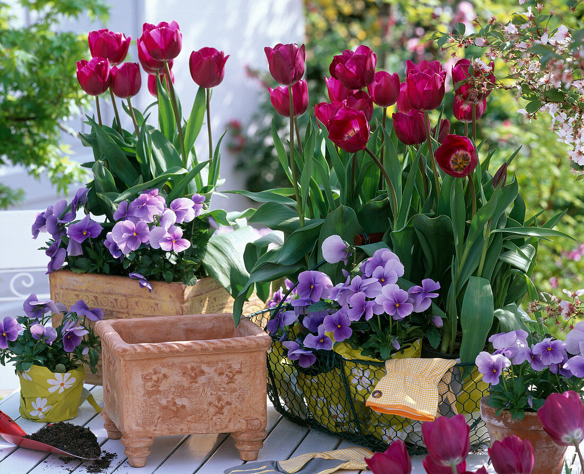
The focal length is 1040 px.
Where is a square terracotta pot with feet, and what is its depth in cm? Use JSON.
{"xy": [182, 380], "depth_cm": 139.0}
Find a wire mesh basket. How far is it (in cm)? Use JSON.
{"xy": [350, 394], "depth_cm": 140.1}
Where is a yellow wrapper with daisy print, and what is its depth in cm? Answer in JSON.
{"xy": [50, 394], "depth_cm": 153.9}
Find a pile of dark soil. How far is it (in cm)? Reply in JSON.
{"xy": [69, 439], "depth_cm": 144.2}
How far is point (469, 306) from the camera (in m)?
1.346
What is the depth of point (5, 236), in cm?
210.1
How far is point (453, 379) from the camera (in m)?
1.380
